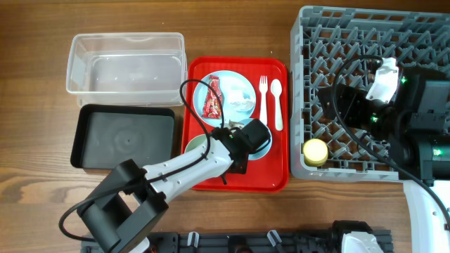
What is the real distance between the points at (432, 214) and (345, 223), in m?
0.320
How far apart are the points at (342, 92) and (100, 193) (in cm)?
42.6
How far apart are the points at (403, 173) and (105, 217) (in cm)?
42.3
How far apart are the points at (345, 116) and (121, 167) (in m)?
0.381
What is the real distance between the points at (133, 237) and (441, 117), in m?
0.458
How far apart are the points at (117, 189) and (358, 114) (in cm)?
41.6
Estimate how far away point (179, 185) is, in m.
0.476
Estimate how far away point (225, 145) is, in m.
0.587
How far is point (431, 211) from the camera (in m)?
0.406
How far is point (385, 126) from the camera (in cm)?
51.3
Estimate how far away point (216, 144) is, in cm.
57.6
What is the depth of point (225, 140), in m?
0.597
